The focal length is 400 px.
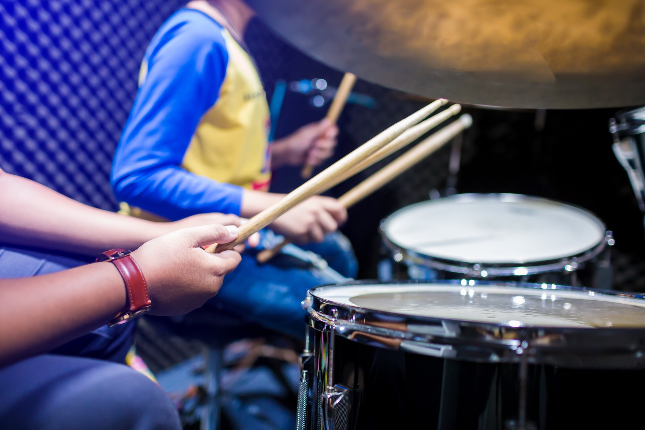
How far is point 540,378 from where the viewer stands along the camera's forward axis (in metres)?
0.37

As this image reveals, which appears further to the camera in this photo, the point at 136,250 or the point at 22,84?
the point at 22,84

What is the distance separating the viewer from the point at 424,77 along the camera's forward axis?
61 cm

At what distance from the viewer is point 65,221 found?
461 mm

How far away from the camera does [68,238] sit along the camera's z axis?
46 centimetres

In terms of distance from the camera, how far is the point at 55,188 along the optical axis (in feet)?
2.39

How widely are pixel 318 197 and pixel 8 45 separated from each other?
0.52 metres

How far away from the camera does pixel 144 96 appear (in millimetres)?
555

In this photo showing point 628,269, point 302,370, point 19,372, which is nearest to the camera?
point 19,372

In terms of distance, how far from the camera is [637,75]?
59 cm

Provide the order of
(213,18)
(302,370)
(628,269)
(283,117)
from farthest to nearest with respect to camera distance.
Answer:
(628,269) → (283,117) → (213,18) → (302,370)

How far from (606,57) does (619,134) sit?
0.27m

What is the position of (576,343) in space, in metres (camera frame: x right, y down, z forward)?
(0.22, 0.11, 0.35)

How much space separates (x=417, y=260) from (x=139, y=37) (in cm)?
74

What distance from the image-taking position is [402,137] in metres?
0.57

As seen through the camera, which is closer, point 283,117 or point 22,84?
point 22,84

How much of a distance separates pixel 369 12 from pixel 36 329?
0.54m

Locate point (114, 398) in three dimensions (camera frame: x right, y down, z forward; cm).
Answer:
(-20, 18, 40)

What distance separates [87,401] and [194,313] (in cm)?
31

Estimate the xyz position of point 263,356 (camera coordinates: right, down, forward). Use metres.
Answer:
(-0.21, 0.51, 1.44)

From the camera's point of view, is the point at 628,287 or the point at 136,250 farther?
the point at 628,287

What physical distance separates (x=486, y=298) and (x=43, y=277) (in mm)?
539

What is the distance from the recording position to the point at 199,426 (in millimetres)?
1042
